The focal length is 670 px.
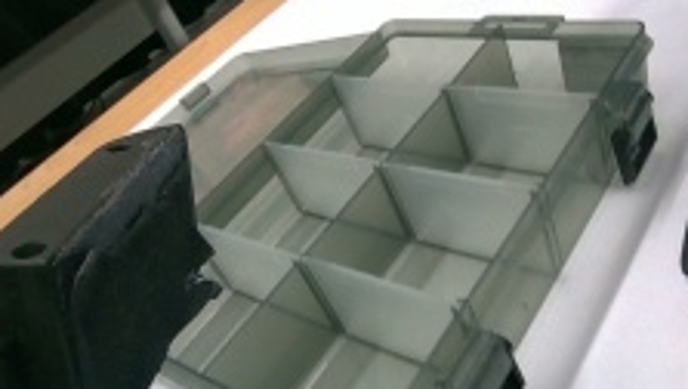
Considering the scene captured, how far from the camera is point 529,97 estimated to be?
0.244 metres

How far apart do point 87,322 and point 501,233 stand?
0.176 metres

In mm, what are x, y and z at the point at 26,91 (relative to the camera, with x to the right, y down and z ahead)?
(-768, -252, 1691)

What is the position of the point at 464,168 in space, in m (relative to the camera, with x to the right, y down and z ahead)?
(0.052, -0.011, 0.285)

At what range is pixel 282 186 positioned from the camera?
296 mm

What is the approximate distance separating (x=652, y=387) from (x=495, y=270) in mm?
57

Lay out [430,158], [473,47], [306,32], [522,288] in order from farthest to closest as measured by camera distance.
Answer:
1. [306,32]
2. [473,47]
3. [430,158]
4. [522,288]

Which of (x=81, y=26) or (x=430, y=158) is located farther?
(x=81, y=26)

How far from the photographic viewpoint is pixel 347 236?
0.782 feet

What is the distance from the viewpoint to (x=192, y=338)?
273 mm

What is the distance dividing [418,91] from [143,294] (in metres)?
0.206

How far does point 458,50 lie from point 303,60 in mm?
122

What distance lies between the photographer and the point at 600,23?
0.255 meters

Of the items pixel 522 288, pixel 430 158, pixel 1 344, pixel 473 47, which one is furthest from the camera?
pixel 473 47

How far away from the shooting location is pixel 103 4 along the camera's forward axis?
1807 millimetres

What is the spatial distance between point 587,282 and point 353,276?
82 mm

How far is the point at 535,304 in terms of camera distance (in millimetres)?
217

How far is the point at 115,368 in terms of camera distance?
0.080m

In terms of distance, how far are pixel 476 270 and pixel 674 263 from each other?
6.8cm

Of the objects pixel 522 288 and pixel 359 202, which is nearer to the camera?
pixel 522 288

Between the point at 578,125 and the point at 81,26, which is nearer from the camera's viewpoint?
the point at 578,125

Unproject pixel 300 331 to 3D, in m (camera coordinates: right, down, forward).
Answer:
(-0.014, 0.046, 0.229)

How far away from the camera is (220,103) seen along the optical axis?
0.408 meters
